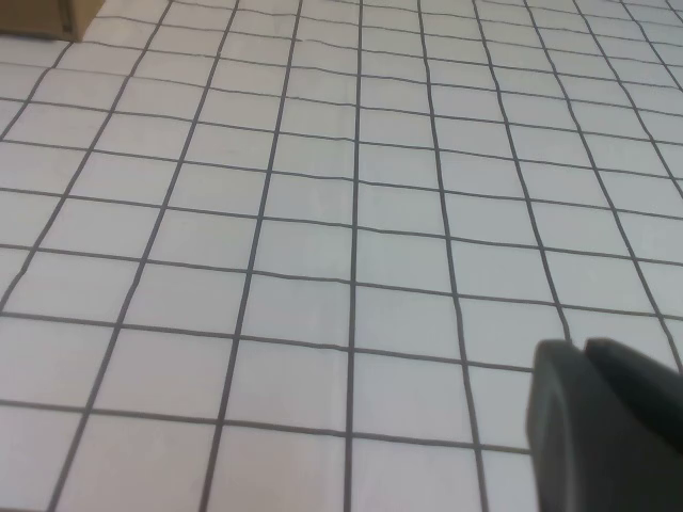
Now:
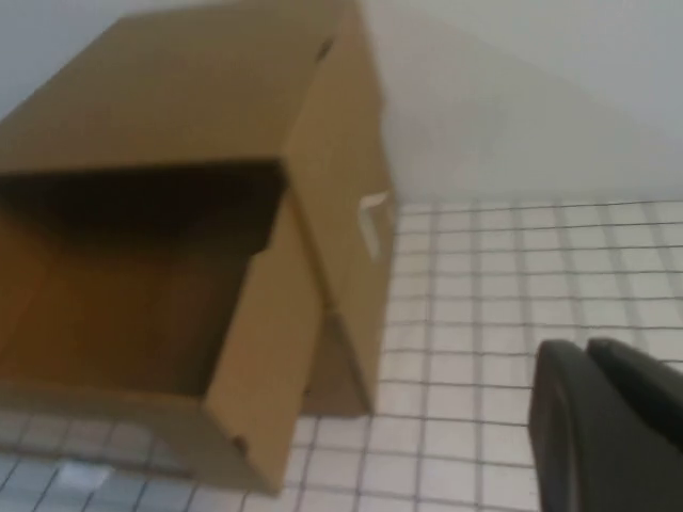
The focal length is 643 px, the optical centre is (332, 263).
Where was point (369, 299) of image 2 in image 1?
out of view
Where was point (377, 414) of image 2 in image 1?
[81, 41]
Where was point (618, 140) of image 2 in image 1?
out of view
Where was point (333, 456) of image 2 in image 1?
[5, 67]
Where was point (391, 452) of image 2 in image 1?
[90, 71]
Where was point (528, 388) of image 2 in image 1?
[286, 40]
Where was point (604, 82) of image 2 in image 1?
out of view
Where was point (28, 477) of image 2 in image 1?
out of view
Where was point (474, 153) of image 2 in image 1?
out of view
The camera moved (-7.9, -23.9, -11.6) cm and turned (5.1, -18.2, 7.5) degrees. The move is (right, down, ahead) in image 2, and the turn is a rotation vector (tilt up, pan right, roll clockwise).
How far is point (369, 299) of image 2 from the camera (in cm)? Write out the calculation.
Match in image 1: out of view, so can't triangulate
Depth ≈ 61.0 cm
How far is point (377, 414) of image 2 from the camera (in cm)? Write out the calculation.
Match in image 1: (81, 41)
Lens distortion: small
With the camera's turn undone = (81, 41) rotated by (-5.1, 18.2, -7.5) degrees = (279, 135)
Disparity in y = 135 - 414 = -279 px
Pixels from centre = 135 - 263 = -128 px
Depth = (focal length × move down - pixels from centre × move ahead) / disparity = (643 × (-23.9) - (-128) × (-11.6)) / (-279) = (-15367.7 - 1484.8) / (-279) = -16852.5 / (-279) = 60.4 cm
